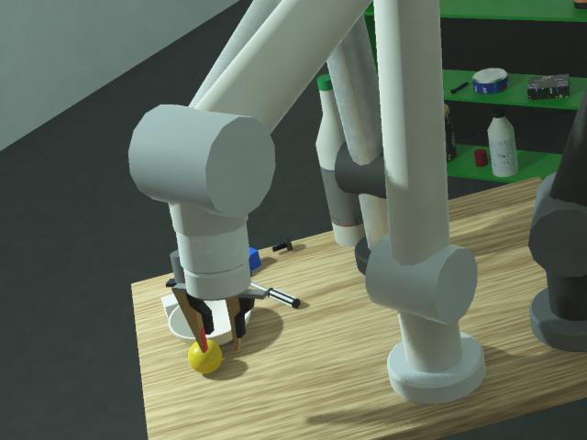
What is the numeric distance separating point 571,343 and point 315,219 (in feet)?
7.091

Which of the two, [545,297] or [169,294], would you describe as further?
[169,294]

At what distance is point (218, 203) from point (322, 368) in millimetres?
612

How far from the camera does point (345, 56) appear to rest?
1.684 meters

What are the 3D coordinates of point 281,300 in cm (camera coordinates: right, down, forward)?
(-2.0, 13.0, 185.2)

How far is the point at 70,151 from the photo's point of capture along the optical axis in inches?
181.93

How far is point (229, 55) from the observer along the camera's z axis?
5.008 ft

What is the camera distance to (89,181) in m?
4.335

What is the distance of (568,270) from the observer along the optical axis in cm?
155.0

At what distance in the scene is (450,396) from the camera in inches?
61.16

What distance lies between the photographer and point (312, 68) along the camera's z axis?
4.045 ft

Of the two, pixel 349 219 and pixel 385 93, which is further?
pixel 349 219

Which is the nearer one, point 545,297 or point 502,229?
point 545,297

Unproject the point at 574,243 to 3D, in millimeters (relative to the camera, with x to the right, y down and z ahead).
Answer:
(375, 31, 1526)

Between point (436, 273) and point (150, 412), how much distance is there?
1.609ft

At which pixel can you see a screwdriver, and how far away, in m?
(280,296), 1.853 m

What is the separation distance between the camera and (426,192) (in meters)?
1.455

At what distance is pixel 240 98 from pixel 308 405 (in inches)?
23.30
